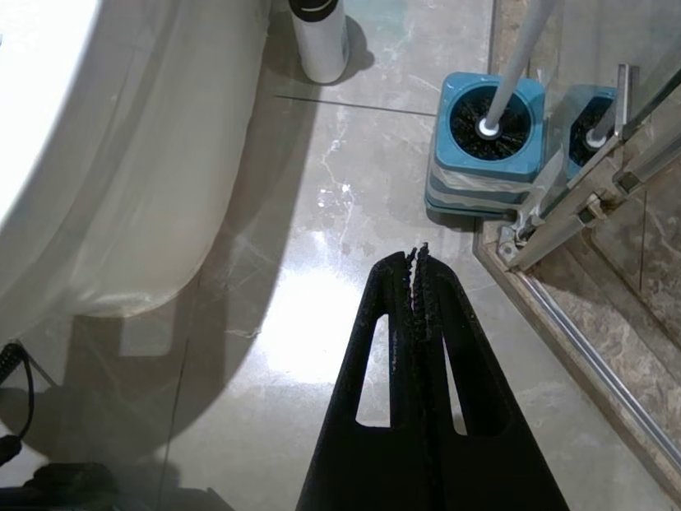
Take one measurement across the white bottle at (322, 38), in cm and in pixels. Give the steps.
Physical size ~ 6.1 cm
Edge pixels: (297, 44), (347, 34)
Size in pixels = sqrt((347 - 297)**2 + (44 - 34)**2) = 51 px
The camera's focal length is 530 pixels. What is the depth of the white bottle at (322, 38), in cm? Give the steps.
Distance = focal length * physical size / size in pixels = 530 * 6.1 / 51 = 63.4 cm
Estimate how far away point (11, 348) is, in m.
0.653
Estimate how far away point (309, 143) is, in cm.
68.8
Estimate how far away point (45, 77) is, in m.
0.271
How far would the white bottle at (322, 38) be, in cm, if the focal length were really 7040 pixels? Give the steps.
Distance = focal length * physical size / size in pixels = 7040 * 6.1 / 51 = 842.0 cm
